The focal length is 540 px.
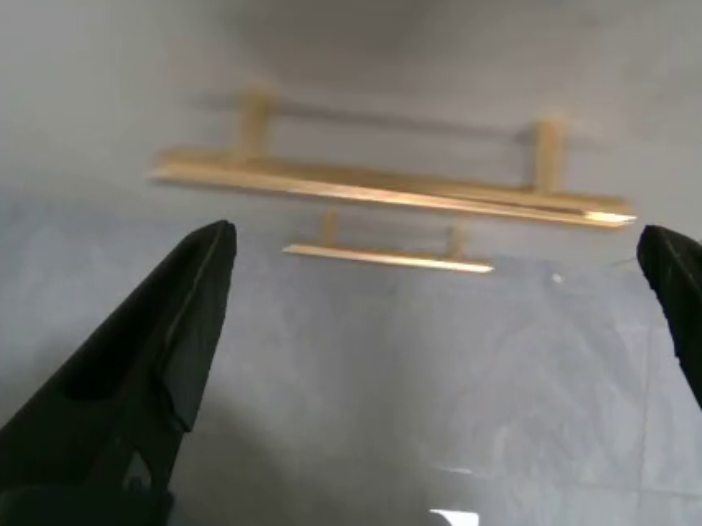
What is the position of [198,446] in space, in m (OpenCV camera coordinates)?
(-0.142, 0.172, 0.522)

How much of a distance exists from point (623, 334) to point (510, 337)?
105 millimetres

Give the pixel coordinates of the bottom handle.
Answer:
(388, 257)

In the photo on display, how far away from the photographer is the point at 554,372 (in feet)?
1.58

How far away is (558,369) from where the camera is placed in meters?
0.48

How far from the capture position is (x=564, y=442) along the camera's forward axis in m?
0.48

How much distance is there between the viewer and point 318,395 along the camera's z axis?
20.00 inches

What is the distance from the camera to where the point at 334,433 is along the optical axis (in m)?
0.51

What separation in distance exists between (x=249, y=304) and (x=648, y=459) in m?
0.40

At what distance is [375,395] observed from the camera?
0.50 metres

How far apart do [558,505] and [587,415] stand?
89 millimetres

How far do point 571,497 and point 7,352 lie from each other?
0.55 metres

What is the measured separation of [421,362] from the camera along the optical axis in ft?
1.63

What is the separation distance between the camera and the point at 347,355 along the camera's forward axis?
504 mm

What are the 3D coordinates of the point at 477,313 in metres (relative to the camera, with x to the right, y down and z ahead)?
(0.118, 0.046, 0.490)
